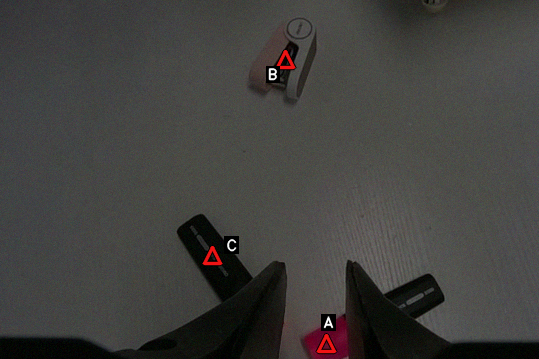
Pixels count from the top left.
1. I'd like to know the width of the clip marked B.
0.040 metres
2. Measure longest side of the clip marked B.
0.059 metres
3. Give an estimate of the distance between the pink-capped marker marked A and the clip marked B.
0.223 metres
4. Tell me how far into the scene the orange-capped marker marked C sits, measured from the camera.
0.294 metres
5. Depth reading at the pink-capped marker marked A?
0.282 metres
